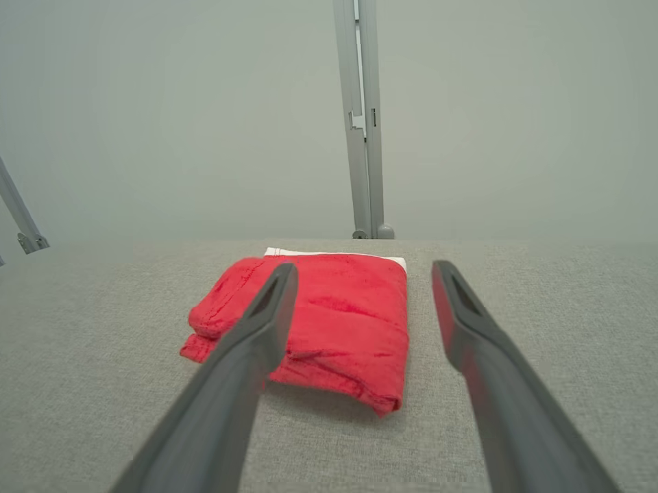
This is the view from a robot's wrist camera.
Input: So how far away from us is pixel (166, 335) in this picture?
Output: 12.7 inches
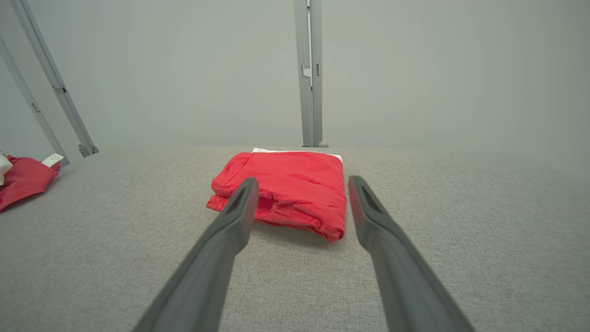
Input: So how far away from us is pixel (103, 101) in this picture?
Output: 35.4 inches
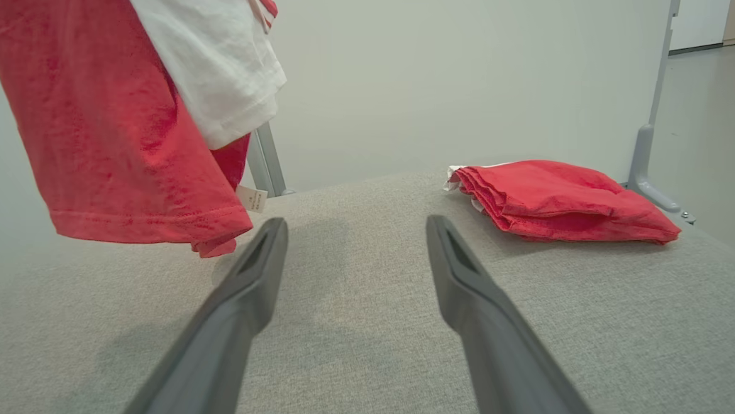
Input: So how far away from us is pixel (489, 102) in this picture?
Output: 33.1 inches
